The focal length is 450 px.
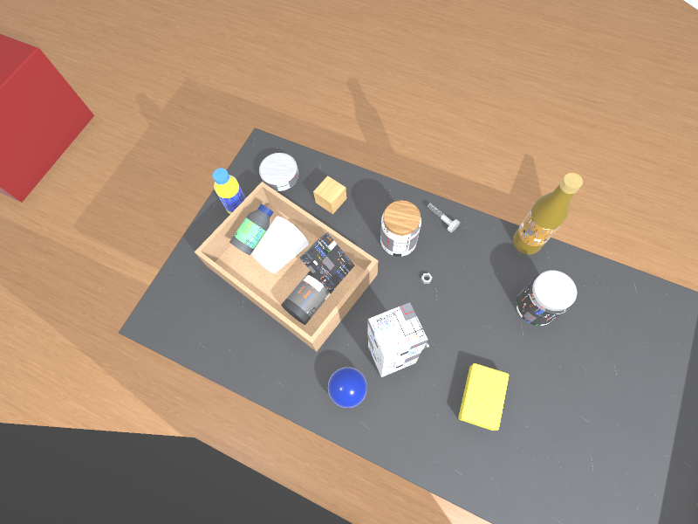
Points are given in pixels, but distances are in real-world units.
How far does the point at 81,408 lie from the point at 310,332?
3.883ft

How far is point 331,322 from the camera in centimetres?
83.6

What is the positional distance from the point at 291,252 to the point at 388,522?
3.343ft

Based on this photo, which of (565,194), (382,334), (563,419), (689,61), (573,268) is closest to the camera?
(382,334)

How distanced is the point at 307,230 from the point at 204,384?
917 millimetres

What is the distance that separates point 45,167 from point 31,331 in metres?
0.737

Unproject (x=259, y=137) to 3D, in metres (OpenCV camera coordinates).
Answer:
(-0.214, -0.298, 1.079)

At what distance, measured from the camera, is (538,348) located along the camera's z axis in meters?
0.860

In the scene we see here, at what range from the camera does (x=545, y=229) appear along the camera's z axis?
2.725 ft

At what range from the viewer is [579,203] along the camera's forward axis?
1827 millimetres

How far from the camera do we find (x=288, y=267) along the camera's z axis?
0.943m

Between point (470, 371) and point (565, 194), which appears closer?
point (565, 194)

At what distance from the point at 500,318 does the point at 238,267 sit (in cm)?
54.2

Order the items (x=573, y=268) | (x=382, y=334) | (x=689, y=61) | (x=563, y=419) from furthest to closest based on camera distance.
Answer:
1. (x=689, y=61)
2. (x=573, y=268)
3. (x=563, y=419)
4. (x=382, y=334)

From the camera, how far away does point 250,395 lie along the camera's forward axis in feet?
2.784

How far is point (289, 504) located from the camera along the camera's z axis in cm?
123.0

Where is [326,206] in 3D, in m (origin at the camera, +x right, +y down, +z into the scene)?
(-0.048, -0.120, 0.977)

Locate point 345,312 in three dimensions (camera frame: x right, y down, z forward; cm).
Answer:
(-0.6, 9.9, 88.9)

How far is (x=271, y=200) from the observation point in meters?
0.971

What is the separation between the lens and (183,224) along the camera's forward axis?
1.866 meters

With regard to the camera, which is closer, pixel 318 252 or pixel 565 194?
pixel 565 194

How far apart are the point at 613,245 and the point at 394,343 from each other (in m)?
1.452
